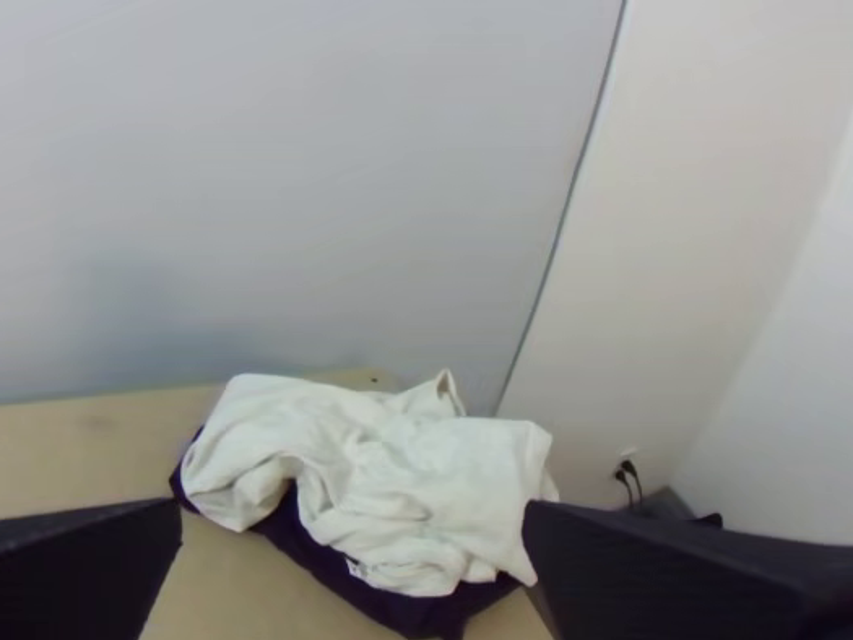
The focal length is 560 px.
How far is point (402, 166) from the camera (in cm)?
57.2
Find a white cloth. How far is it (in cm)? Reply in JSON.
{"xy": [418, 476], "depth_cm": 36.8}
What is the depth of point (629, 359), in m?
1.003
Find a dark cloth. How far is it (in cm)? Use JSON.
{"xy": [418, 616], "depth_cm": 35.3}
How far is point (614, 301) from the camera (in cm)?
86.6
